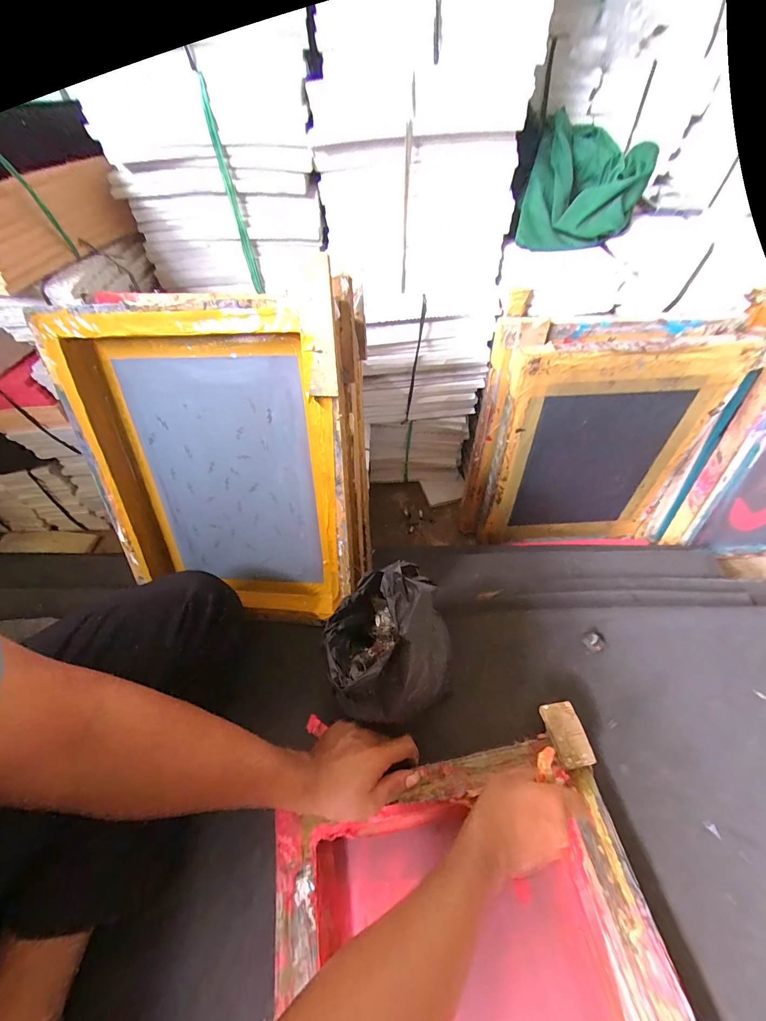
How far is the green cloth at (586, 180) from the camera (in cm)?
55.5
